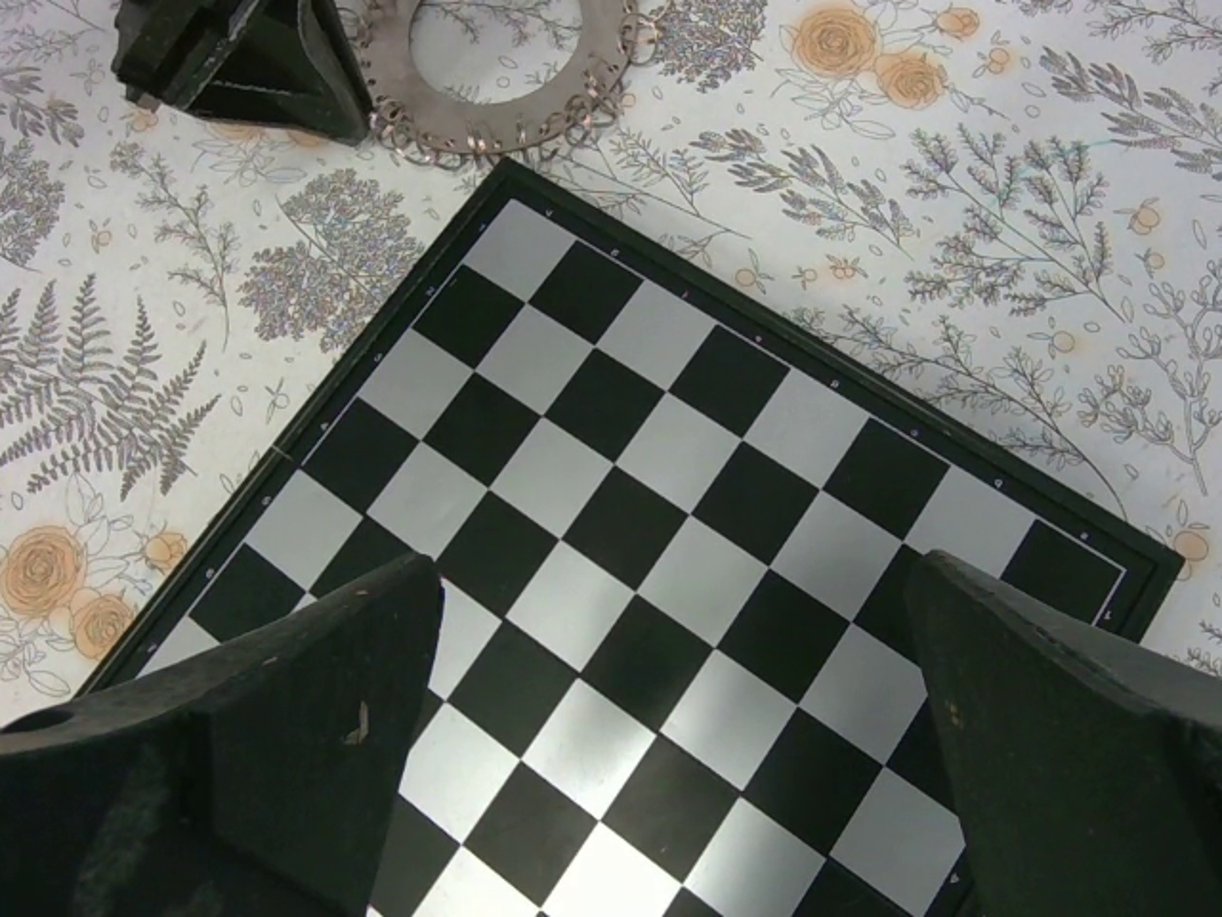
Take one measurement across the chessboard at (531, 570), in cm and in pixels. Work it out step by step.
Physical size ≈ 29.8 cm
Opposite edges: (301, 415), (957, 856)
Size in pixels = √((957 - 301)² + (856 - 415)²) = 790 px
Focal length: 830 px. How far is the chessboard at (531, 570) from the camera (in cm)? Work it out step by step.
Depth = focal length × physical size / size in pixels = 830 × 29.8 / 790 = 31.3 cm
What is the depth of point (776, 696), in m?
0.295
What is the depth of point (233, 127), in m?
0.401
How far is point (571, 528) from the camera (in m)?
0.316
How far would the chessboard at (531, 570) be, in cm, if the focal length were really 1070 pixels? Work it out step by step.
Depth = focal length × physical size / size in pixels = 1070 × 29.8 / 790 = 40.4 cm
